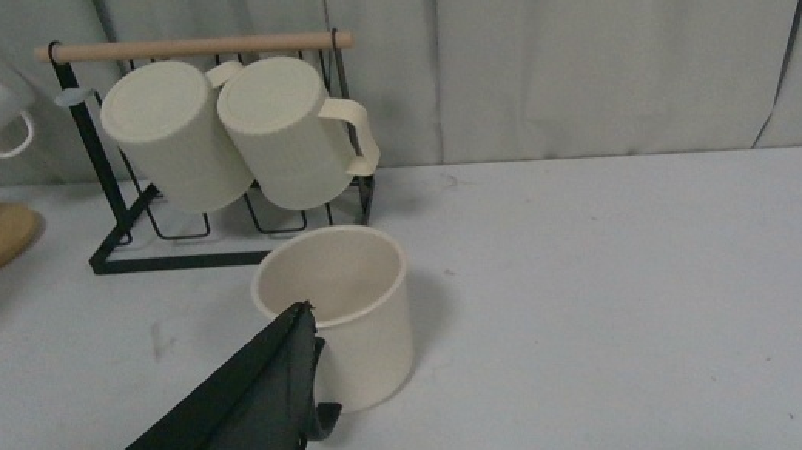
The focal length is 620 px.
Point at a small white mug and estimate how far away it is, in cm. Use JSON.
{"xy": [279, 114], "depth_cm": 42.2}
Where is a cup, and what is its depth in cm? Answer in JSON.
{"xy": [344, 268], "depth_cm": 43.4}
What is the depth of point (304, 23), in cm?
53.6
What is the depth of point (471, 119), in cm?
61.5
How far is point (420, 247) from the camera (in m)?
0.537
